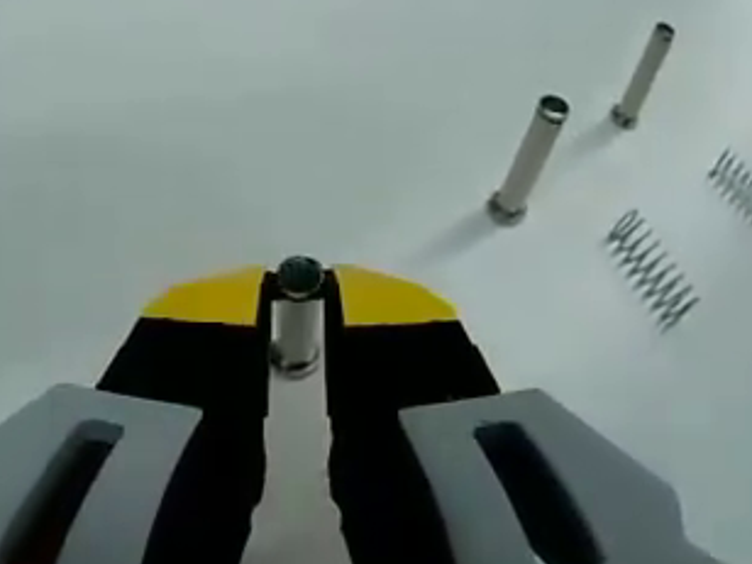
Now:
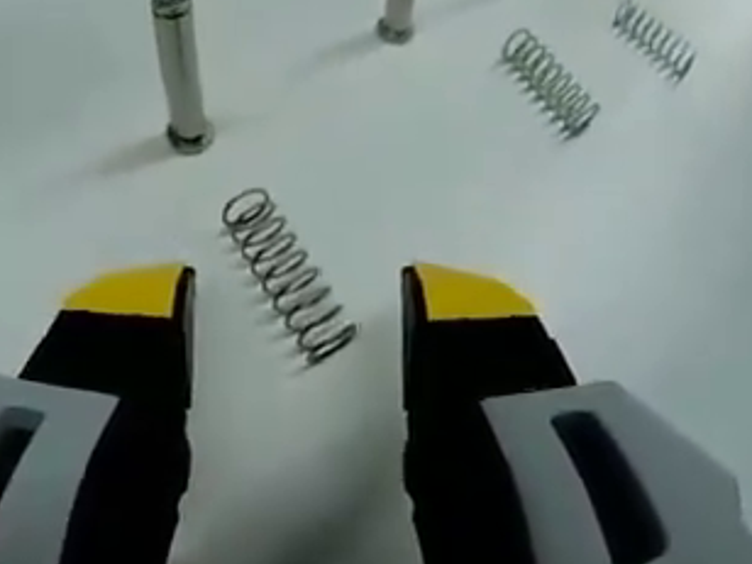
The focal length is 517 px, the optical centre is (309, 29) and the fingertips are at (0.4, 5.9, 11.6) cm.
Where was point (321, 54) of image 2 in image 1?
[434, 242]
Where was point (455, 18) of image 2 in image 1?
[562, 179]
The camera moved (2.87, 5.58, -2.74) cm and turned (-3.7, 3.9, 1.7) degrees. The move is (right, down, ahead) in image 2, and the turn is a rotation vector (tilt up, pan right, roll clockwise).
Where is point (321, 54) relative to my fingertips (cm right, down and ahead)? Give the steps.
Same point in image 1: (434, 242)
Lens distortion: too large to triangulate
Depth ~ 21.4 cm
Right of the camera = (x - centre x) * depth / focal length = (321 - 309) * 21.4 / 517 = 0.5 cm
Down from the camera = (y - centre y) * depth / focal length = (54 - 29) * 21.4 / 517 = 1.0 cm
Offset = (right, down, depth) - fingertips = (0.5, 1.0, 21.4) - (0.4, 5.9, 11.6) = (0.1, -4.9, 9.8) cm
Between the fingers? no
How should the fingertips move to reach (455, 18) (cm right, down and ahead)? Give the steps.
Same point in image 1: (562, 179)
Lens distortion: too large to triangulate
Depth ~ 24.0 cm
Right of the camera ~ 7.0 cm
Down from the camera ~ -0.6 cm
Offset = (right, down, depth) - fingertips = (7.0, -0.6, 24.0) - (0.4, 5.9, 11.6) = (6.6, -6.5, 12.4) cm
Between the fingers? no
